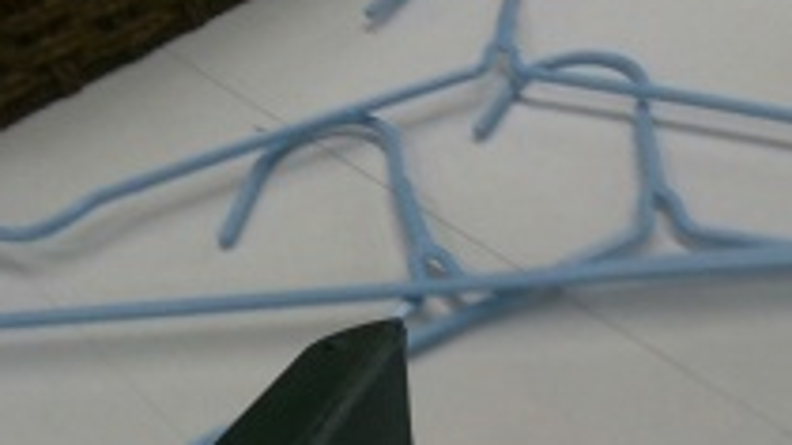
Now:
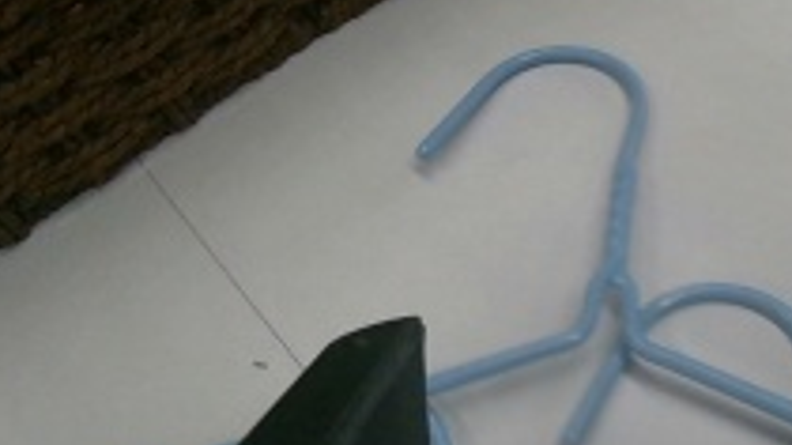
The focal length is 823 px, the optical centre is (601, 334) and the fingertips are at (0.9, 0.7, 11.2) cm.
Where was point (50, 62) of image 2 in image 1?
out of view
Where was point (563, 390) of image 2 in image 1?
[472, 112]
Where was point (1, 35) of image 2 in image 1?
out of view
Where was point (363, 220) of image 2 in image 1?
[329, 57]
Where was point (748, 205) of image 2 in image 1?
[594, 18]
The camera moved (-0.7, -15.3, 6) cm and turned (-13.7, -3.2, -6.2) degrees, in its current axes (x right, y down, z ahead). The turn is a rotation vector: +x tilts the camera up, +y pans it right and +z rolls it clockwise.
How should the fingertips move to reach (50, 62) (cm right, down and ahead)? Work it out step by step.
Same point in image 1: out of view, so can't triangulate
Depth ~ 19.7 cm
Right of the camera = (x - centre x) * depth / focal length = (50 - 601) * 19.7 / 823 = -13.2 cm
Down from the camera = (y - centre y) * depth / focal length = (62 - 334) * 19.7 / 823 = -6.5 cm
Offset = (right, down, depth) - fingertips = (-13.2, -6.5, 19.7) - (0.9, 0.7, 11.2) = (-14.1, -7.2, 8.5) cm
Would the fingertips close on that exact spot? no
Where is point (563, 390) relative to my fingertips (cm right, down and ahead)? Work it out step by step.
Same point in image 1: (472, 112)
Lens distortion: small
Without the rotation = (472, 112) rotated by (13.7, 3.2, 6.2) degrees = (546, -128)
Parallax in y = -128 - 390 = -518 px
Pixels from centre = -128 - 334 = -462 px
Depth = (focal length * move down - pixels from centre * move ahead) / parallax = (823 * (-15.3) - (-462) * 6) / (-518) = (-12591.9 - (-2772)) / (-518) = -9819.9 / (-518) = 19.0 cm
Right of the camera = (x - centre x) * depth / focal length = (563 - 601) * 19.0 / 823 = -0.9 cm
Down from the camera = (y - centre y) * depth / focal length = (390 - 334) * 19.0 / 823 = 1.3 cm
Offset = (right, down, depth) - fingertips = (-0.9, 1.3, 19.0) - (0.9, 0.7, 11.2) = (-1.8, 0.6, 7.8) cm
Would the fingertips close on that exact spot? no
